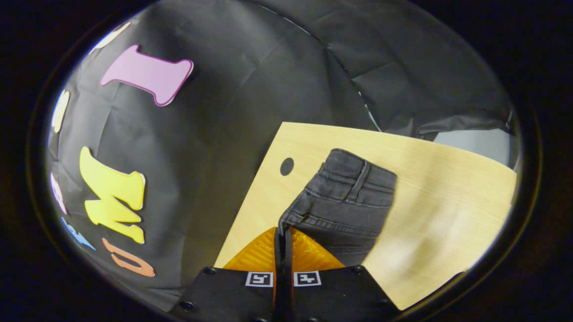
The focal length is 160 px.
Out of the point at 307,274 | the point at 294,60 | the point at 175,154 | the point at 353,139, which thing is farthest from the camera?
the point at 294,60

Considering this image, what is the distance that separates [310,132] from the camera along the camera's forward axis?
418 millimetres

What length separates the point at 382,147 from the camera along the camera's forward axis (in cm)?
23.4

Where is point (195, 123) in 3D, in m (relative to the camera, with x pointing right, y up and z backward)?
(-0.252, 0.118, -0.375)

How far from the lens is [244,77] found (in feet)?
1.399

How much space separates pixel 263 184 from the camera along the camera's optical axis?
0.497 m

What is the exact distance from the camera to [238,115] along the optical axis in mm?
460

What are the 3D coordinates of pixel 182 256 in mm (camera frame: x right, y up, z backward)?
(-425, -446, -427)

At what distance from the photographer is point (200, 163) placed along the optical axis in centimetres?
41.2

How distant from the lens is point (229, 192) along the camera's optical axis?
1.663 feet

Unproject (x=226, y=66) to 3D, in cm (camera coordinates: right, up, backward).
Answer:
(-18.2, 33.1, -37.9)

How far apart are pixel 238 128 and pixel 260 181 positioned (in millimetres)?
208

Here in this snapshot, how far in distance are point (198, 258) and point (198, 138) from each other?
1.876 ft

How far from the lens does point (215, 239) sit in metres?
0.516

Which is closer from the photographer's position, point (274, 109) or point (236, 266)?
point (236, 266)

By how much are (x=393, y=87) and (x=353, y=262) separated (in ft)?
2.553

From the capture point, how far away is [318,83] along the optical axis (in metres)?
0.508

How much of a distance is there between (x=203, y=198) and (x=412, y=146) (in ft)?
1.802

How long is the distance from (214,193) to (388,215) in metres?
0.478

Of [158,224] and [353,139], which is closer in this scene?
[353,139]

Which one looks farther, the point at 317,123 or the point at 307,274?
the point at 317,123

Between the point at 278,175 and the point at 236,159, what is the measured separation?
0.153 metres

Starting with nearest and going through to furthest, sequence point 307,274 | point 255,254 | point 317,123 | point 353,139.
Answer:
point 307,274, point 255,254, point 353,139, point 317,123
